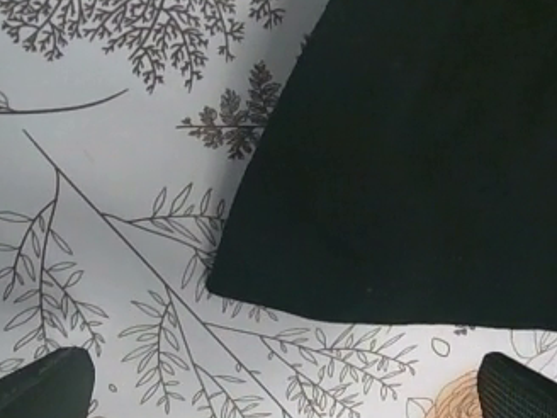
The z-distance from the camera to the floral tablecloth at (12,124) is fourteen centimetres.
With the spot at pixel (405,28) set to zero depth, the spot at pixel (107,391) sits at three centimetres.
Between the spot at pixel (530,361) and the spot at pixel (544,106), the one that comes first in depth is the spot at pixel (544,106).
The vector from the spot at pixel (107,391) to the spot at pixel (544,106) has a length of thirteen centimetres.
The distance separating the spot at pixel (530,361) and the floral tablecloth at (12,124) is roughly sixteen centimetres.
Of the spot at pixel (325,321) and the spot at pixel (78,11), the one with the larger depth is the spot at pixel (325,321).
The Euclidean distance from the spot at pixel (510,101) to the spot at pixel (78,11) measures ten centimetres.
